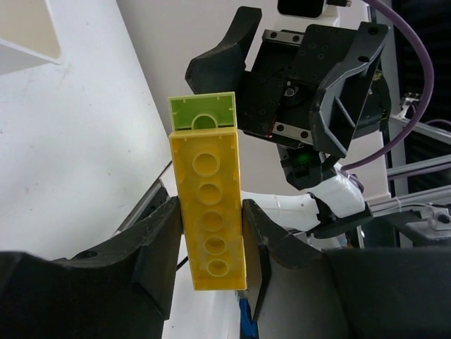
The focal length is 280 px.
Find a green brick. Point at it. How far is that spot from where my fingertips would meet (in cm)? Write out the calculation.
Where the fingertips would meet: pixel (216, 203), depth ≈ 14.9 cm
Green brick: pixel (202, 111), depth ≈ 13.6 cm
Forward = object depth − fingertip depth = 13.6 − 14.9 = -1.3 cm
Right of the fingertips ≈ -0.6 cm
Down from the fingertips ≈ -4.7 cm
Straight-line distance = √(forward² + right² + down²) = √((-1.3)² + (-0.6)² + (-4.7)²) = 4.9 cm
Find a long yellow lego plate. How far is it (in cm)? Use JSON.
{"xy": [206, 159], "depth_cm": 13.5}
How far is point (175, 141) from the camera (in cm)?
13.2
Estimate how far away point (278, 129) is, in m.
0.23
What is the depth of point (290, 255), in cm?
7.4
